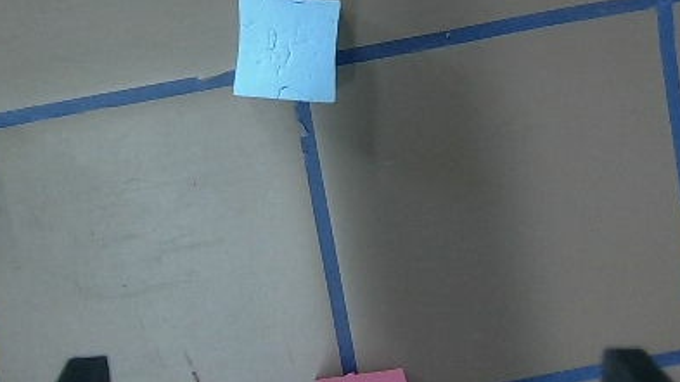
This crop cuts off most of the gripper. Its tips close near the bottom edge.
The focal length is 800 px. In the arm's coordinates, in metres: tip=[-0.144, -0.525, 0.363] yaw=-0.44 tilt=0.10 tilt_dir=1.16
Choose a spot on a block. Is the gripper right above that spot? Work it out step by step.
Block: at (289, 31)
Going straight down, the gripper lands at: (314, 161)
Offset right in the image ≈ -0.014 m
Offset up in the image ≈ 0.083 m
Image right, in the arm's axes = (cos(yaw), sin(yaw)) = (cos(-0.44), sin(-0.44)) = (0.905, -0.426)
Image up, in the arm's axes = (-sin(yaw), cos(yaw)) = (0.426, 0.905)
Move = offset right * image right + offset up * image up = -0.014 * (0.905, -0.426) + 0.083 * (0.426, 0.905) = (0.023, 0.081) m
Goal = tip + move = (-0.144, -0.525) + (0.023, 0.081) = (-0.121, -0.444) m
Distance to move = sqrt(0.023^2 + 0.081^2) = 0.084 m
Lined up (within 0.02 m)? 0.084 >= 0.02, so no
